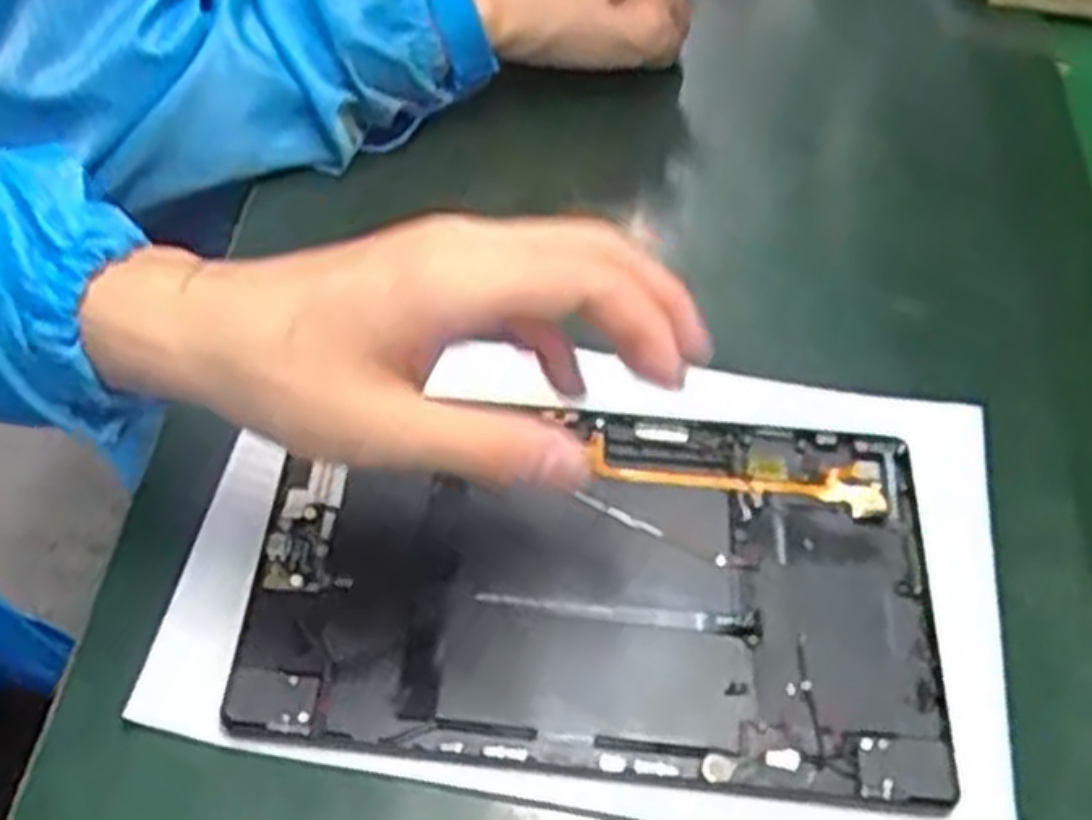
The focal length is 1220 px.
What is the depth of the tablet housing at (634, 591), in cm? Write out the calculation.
Edge pixels: (254, 572), (935, 632)
Actual size ~ 24.3 cm
Size in the image = sqrt((935 - 254)**2 + (632 - 572)**2) = 684 px
Distance = focal length * actual size / size in the image = 1220 * 24.3 / 684 = 43.3 cm
